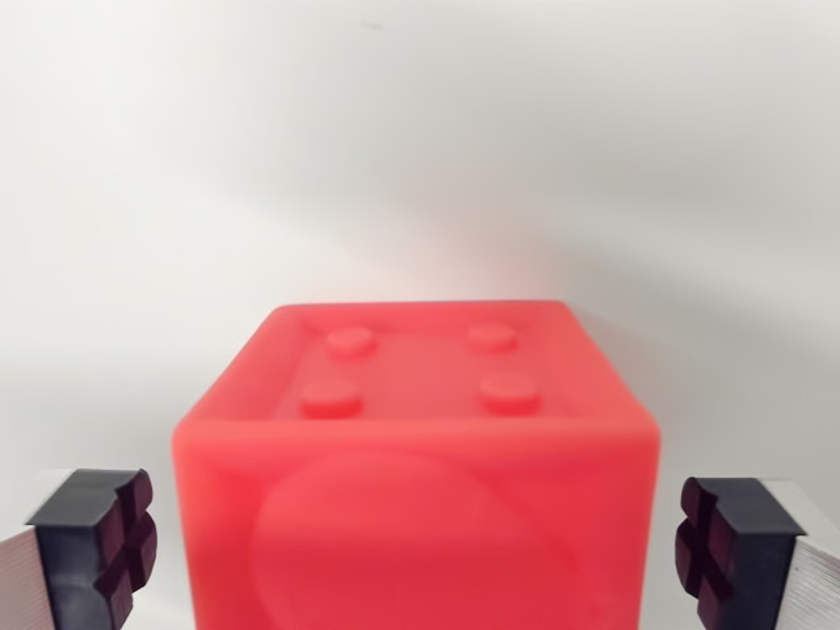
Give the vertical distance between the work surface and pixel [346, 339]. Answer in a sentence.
It's 0.9 inches up.
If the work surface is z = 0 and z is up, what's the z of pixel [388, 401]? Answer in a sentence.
Its height is 1.6 inches.
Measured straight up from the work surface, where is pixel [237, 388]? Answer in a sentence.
Its height is 1.5 inches.
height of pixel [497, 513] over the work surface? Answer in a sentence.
It's 2.0 inches up.
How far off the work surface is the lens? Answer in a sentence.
It's 4.6 inches up.
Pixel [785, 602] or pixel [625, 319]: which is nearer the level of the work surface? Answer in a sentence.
Pixel [625, 319] is lower.
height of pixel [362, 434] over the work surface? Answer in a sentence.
Its height is 1.9 inches.
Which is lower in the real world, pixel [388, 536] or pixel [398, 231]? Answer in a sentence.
Pixel [398, 231] is lower.
